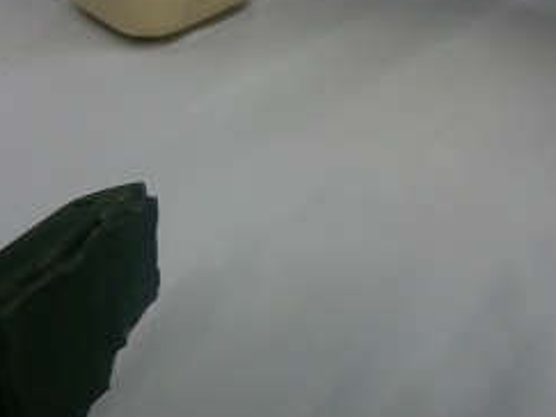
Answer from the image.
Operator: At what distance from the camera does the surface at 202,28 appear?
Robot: 26.6 cm
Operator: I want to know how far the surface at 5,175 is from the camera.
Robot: 20.3 cm
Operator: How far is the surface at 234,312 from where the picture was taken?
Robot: 15.9 cm
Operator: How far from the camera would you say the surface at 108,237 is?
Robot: 8.1 cm
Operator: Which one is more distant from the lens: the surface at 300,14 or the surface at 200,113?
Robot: The surface at 300,14
